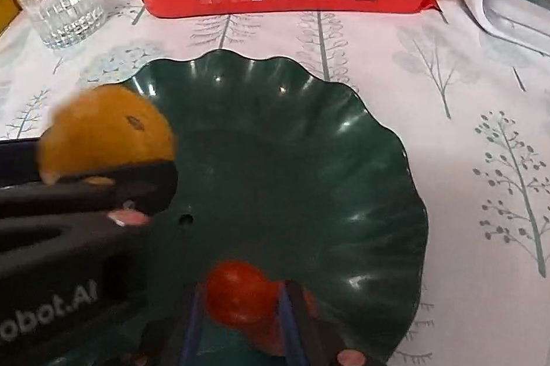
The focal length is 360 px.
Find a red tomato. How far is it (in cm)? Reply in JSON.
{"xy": [239, 292], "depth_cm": 11.0}
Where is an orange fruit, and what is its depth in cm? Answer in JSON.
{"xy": [110, 126], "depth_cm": 10.5}
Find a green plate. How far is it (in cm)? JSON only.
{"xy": [295, 184], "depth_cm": 19.9}
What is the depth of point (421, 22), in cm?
28.0
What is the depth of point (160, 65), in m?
0.236
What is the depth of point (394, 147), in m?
0.182
